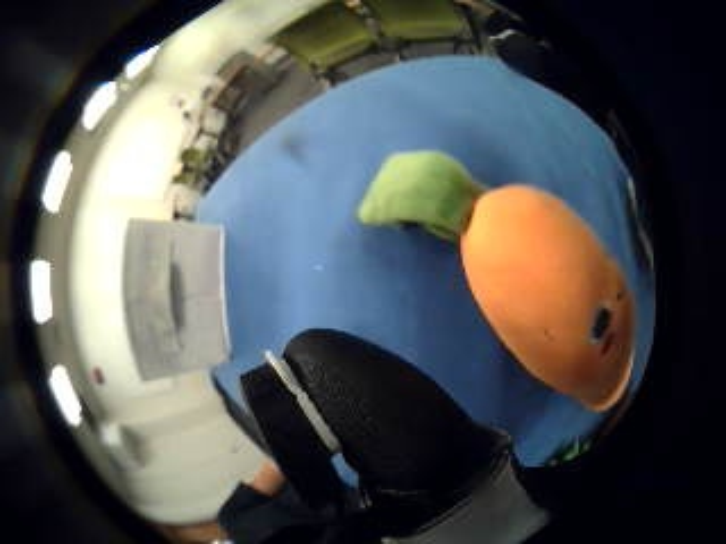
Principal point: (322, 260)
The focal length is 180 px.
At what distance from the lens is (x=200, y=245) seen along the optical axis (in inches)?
9.93

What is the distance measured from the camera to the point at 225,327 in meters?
0.27

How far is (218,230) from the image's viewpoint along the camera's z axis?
10.89 inches

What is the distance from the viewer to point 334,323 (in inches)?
5.63

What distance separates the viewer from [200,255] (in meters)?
0.25
